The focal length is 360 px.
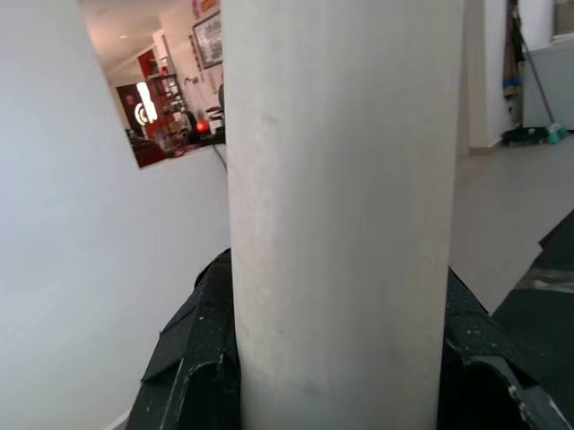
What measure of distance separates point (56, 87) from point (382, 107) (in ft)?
3.27

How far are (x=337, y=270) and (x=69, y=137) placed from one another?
97.7 cm

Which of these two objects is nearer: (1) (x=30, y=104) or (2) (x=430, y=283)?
(2) (x=430, y=283)

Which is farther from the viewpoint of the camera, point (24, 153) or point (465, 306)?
point (24, 153)

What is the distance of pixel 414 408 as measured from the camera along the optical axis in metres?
0.06

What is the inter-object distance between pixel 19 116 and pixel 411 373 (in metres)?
0.99

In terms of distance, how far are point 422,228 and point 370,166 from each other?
0.01 m

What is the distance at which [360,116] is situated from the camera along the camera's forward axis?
53 millimetres

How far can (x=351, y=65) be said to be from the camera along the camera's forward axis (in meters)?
0.05

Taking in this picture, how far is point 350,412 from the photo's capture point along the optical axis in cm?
5.6

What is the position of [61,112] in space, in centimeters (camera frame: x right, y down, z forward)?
(-52.8, -23.3, 84.6)

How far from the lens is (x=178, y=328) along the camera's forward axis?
0.218 feet

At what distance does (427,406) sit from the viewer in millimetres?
60

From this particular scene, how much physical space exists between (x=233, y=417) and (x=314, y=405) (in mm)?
15

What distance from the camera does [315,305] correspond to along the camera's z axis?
0.05m

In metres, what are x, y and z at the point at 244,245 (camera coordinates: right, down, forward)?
(-0.007, 0.005, 0.059)

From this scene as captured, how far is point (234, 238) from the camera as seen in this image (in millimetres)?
62

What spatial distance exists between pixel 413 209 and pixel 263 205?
2.3 centimetres

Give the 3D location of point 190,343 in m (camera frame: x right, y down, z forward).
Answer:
(-0.016, 0.022, 0.061)

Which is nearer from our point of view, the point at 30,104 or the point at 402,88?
the point at 402,88

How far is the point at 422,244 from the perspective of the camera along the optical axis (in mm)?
55
